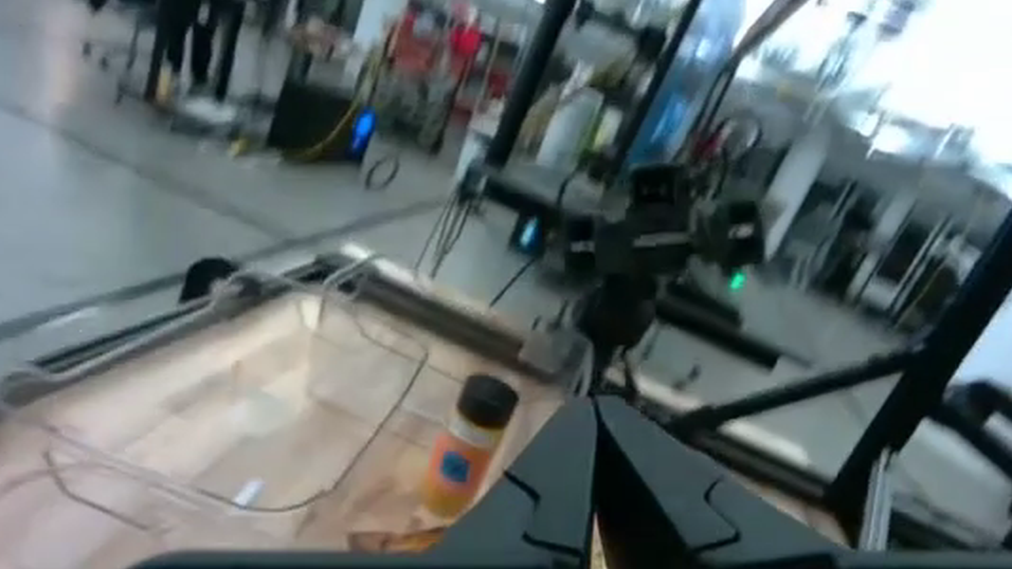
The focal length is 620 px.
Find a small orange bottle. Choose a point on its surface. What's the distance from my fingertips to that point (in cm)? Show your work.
Where the fingertips would meet: pixel (596, 420), depth ≈ 11.0 cm
Small orange bottle: pixel (469, 440), depth ≈ 46.3 cm
Ahead = object depth − fingertip depth = 46.3 − 11.0 = 35.3 cm
Right of the fingertips ≈ -6.3 cm
Down from the fingertips ≈ 7.7 cm
Total distance = √(ahead² + right² + down²) = √(35.3² + (-6.3)² + 7.7²) = 36.7 cm
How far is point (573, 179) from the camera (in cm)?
145.5
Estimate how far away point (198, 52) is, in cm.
415.4
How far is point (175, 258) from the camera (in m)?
2.53
